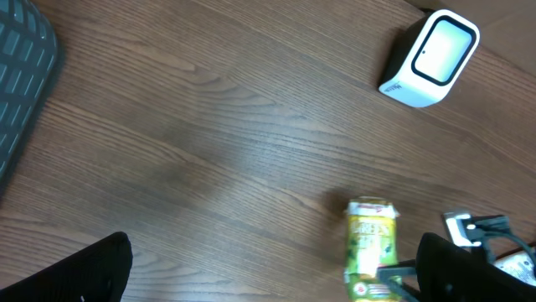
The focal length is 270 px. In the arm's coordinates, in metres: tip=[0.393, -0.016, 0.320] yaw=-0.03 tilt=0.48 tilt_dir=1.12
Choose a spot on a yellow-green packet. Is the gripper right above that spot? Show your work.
Yellow-green packet: at (370, 247)
Going straight down, the gripper lands at: (223, 170)
Gap right in the image ≈ 0.176 m
Gap up in the image ≈ -0.088 m
Image right, in the arm's axes = (cos(yaw), sin(yaw)) = (cos(-0.03), sin(-0.03)) = (1.000, -0.030)
Image up, in the arm's axes = (-sin(yaw), cos(yaw)) = (0.030, 1.000)
Move = gap right * image right + gap up * image up = 0.176 * (1.000, -0.030) + (-0.088) * (0.030, 1.000) = (0.173, -0.093) m
Target = tip + move = (0.393, -0.016) + (0.173, -0.093) = (0.566, -0.109) m
Distance to move = sqrt(0.173^2 + (-0.093)^2) = 0.196 m
Lined up (within 0.02 m)? 0.196 >= 0.02, so no
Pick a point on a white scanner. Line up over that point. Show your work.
White scanner: at (431, 59)
Going straight down, the gripper lands at: (223, 170)
Gap right in the image ≈ 0.294 m
Gap up in the image ≈ 0.166 m
Image right, in the arm's axes = (cos(yaw), sin(yaw)) = (cos(-0.03), sin(-0.03)) = (1.000, -0.030)
Image up, in the arm's axes = (-sin(yaw), cos(yaw)) = (0.030, 1.000)
Move = gap right * image right + gap up * image up = 0.294 * (1.000, -0.030) + 0.166 * (0.030, 1.000) = (0.299, 0.157) m
Target = tip + move = (0.393, -0.016) + (0.299, 0.157) = (0.692, 0.141) m
Distance to move = sqrt(0.299^2 + 0.157^2) = 0.338 m
Lined up already (within 0.02 m)? 0.338 >= 0.02, so no
